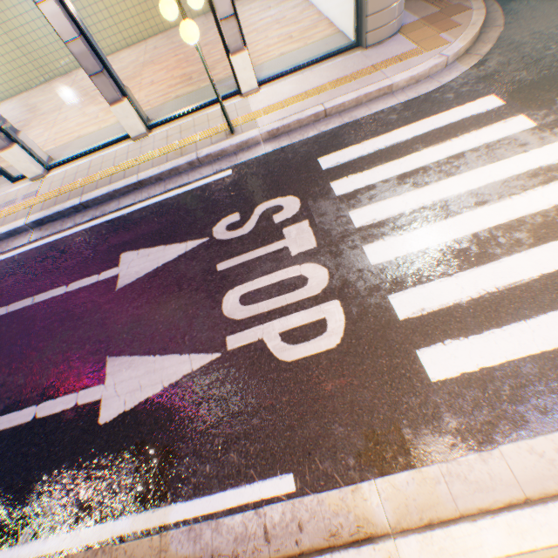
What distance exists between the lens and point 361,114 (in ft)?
18.0

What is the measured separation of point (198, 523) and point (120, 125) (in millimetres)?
8853

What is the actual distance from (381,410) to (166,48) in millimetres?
12968

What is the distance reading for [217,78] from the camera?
7570 millimetres

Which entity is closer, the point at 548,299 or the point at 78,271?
the point at 548,299

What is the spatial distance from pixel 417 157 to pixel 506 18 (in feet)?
15.1

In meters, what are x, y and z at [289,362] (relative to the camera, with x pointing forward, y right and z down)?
(3.37, 0.13, 1.00)

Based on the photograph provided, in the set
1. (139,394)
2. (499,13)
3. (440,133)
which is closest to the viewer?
(139,394)

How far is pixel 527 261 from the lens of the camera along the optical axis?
10.7 feet

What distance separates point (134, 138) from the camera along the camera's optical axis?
267 inches

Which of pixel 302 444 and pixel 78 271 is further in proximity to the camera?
pixel 78 271

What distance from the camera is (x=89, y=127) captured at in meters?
8.06

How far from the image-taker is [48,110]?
9766mm

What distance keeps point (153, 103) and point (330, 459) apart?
9292 millimetres

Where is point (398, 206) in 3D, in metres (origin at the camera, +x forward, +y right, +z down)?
(4.14, 1.78, -1.08)

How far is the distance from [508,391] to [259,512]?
8.76 feet

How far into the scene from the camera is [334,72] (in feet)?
20.2

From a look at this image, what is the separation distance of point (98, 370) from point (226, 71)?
8026 millimetres

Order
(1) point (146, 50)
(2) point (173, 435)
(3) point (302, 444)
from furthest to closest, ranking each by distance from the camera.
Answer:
(1) point (146, 50) → (2) point (173, 435) → (3) point (302, 444)

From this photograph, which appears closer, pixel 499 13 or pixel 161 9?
pixel 161 9

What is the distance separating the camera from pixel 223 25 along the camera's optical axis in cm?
552

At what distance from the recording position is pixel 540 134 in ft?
13.6

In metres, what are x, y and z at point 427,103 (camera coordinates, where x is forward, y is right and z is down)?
(5.17, 2.76, -3.26)
